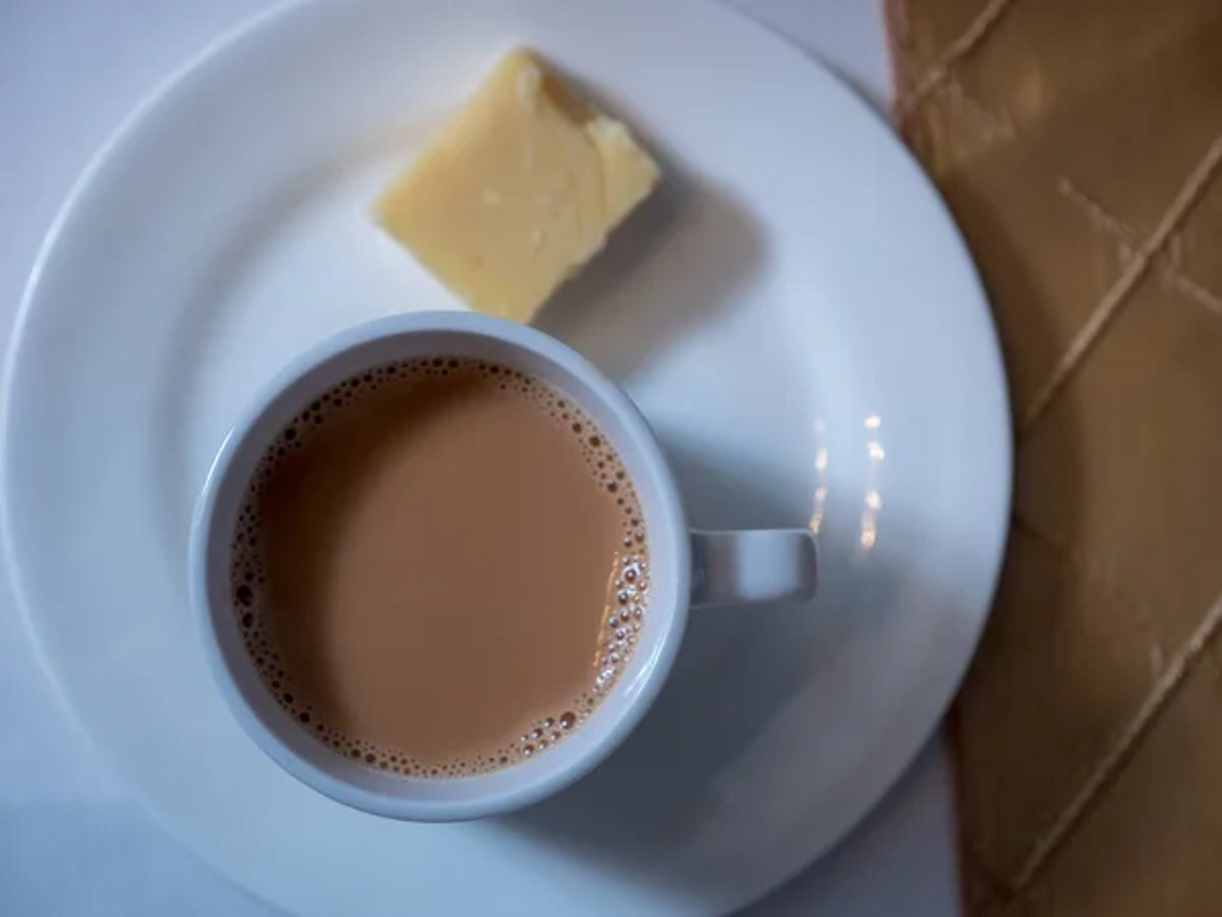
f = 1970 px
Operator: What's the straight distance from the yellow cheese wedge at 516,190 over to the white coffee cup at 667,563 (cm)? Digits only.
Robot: 8.2
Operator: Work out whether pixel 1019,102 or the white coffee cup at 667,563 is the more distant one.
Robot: pixel 1019,102
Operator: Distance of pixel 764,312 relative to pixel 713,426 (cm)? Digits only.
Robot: 2.4
